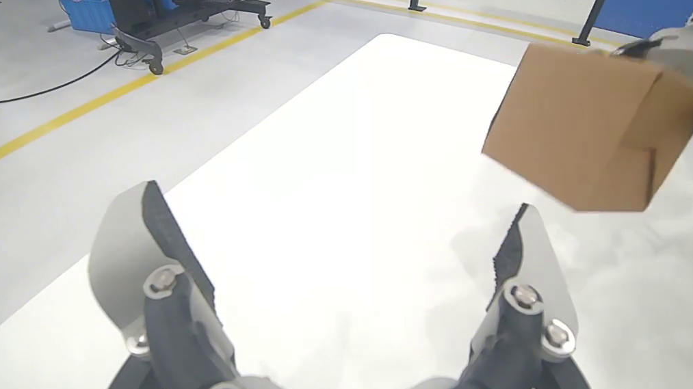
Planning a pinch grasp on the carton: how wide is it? 11.4cm
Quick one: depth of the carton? 17.8cm
